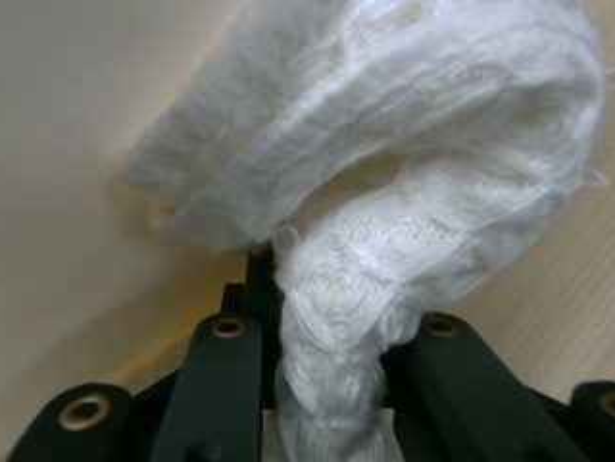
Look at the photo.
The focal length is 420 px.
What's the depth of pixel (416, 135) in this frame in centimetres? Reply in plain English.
Looks like 6.6 centimeters.
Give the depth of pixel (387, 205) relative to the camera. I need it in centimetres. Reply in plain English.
Roughly 6.9 centimeters from the viewpoint.
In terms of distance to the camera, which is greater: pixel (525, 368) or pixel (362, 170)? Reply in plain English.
Pixel (525, 368) is farther.
